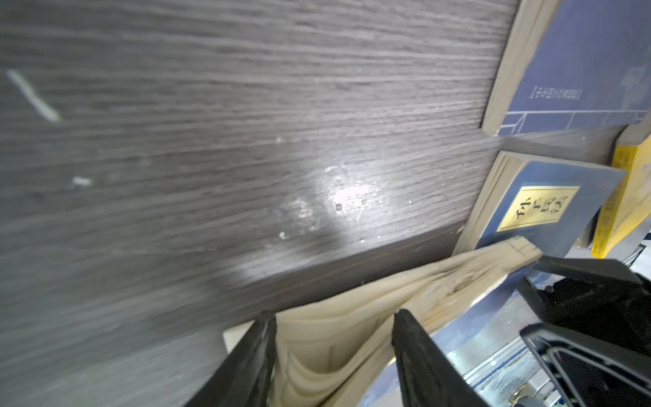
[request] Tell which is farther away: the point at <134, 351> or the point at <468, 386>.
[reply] the point at <134, 351>
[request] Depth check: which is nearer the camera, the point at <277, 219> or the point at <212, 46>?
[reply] the point at <212, 46>
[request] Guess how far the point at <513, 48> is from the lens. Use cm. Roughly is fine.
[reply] ~9 centimeters
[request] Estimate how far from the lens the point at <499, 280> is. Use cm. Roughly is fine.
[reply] ~13 centimeters
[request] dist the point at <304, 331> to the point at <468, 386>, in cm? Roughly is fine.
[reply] ~6 centimeters
